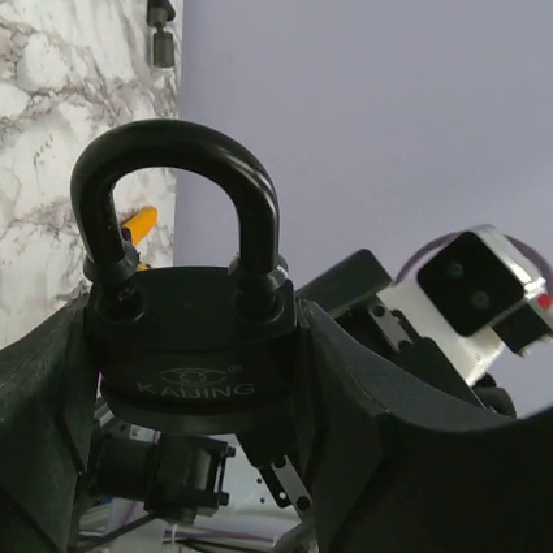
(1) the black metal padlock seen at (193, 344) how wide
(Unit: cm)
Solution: 4.5 cm
